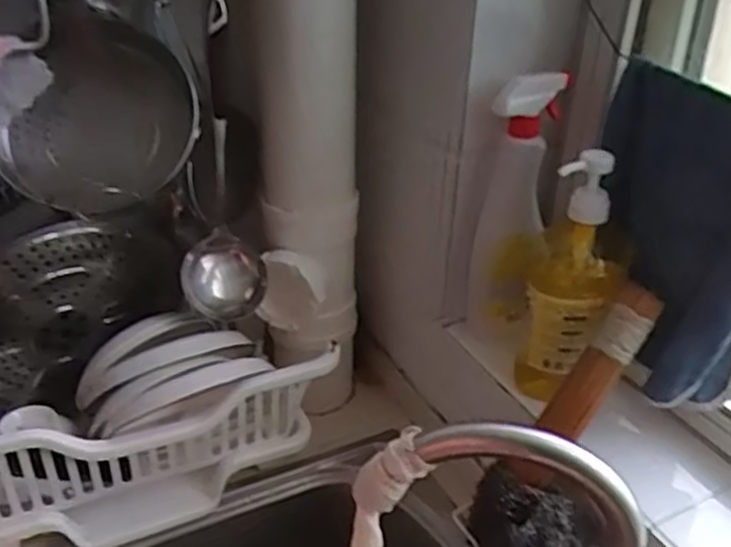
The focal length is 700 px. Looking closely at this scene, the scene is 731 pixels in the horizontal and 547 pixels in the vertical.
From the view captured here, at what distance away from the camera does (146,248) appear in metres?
0.82

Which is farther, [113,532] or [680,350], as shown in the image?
[113,532]

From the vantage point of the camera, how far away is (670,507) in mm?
721

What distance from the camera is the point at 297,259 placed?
82.3 centimetres

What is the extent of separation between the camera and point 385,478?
0.48 meters

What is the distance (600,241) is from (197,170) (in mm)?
425

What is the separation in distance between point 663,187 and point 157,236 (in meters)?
0.55

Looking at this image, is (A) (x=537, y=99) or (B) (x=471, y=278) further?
(B) (x=471, y=278)

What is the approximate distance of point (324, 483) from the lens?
0.87 m

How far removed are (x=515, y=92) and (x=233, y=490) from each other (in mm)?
553

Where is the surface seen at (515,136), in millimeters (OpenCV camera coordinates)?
(151, -138, 702)

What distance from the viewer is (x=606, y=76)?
692 mm

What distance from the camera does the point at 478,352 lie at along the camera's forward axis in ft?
2.77

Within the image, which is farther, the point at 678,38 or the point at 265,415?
the point at 265,415

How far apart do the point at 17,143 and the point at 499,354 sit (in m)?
0.59

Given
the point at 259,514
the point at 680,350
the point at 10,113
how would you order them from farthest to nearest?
the point at 259,514 > the point at 10,113 > the point at 680,350

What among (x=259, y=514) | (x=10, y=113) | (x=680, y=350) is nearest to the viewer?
(x=680, y=350)

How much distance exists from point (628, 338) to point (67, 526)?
61.2 centimetres

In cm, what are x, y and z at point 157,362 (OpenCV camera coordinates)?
(-22.2, 9.5, 74.6)

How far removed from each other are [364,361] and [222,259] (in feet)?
0.97

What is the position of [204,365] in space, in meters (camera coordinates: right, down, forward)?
(-0.173, 0.099, 0.750)

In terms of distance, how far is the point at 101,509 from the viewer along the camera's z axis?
76.8 cm

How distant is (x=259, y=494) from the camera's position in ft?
2.77
